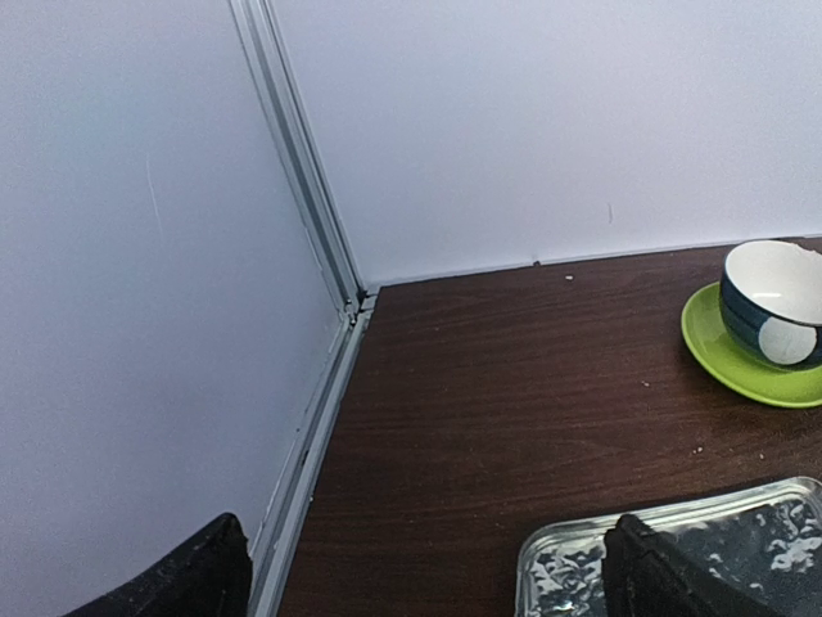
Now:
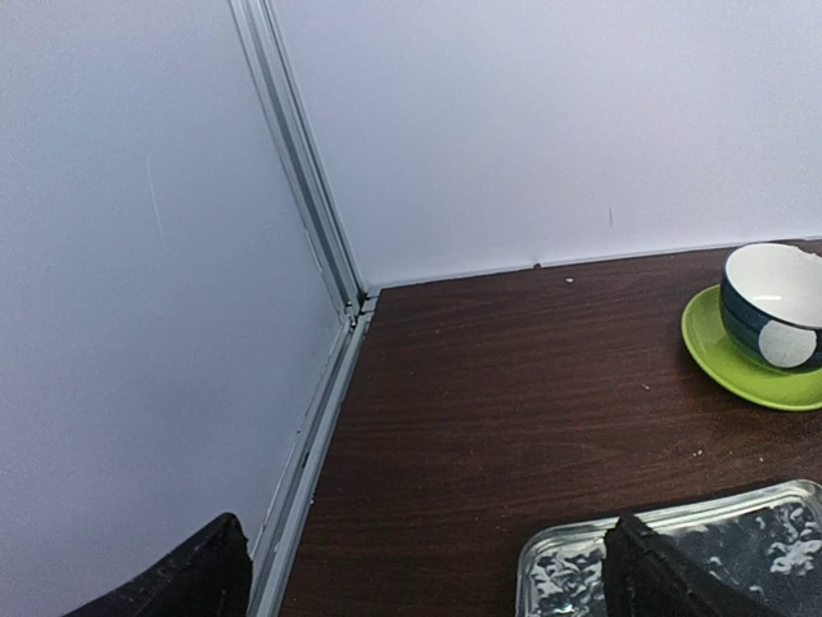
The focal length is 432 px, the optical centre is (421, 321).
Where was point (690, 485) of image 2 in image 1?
[690, 482]
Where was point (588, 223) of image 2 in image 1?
[588, 220]
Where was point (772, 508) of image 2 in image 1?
[772, 505]
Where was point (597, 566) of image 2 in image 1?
[597, 563]
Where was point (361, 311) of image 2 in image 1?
[361, 309]
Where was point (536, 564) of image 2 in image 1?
[535, 562]
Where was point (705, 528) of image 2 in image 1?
[706, 525]
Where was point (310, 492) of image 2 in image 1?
[309, 490]
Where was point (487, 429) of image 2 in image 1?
[487, 427]
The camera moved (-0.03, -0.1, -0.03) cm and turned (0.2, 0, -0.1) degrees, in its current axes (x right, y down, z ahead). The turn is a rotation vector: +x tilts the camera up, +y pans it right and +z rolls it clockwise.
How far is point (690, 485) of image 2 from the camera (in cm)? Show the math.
Same point in image 1: (690, 482)
Lens distortion: too large to triangulate
Estimated depth ≈ 21.0 cm
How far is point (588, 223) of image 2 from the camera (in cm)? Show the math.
Same point in image 1: (588, 220)
Lens distortion: too large to triangulate
Estimated depth ≈ 44.5 cm
